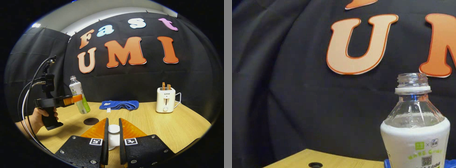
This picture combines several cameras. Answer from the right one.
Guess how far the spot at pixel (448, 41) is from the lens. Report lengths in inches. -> approx. 16.2 in
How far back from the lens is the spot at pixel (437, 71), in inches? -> approx. 16.2 in
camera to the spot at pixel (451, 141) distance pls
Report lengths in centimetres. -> approx. 37.2 cm
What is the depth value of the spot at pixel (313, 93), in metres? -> approx. 0.616 m
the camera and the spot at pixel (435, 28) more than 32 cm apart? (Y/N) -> Y
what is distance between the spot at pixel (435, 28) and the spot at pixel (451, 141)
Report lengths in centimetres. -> approx. 49.2 cm
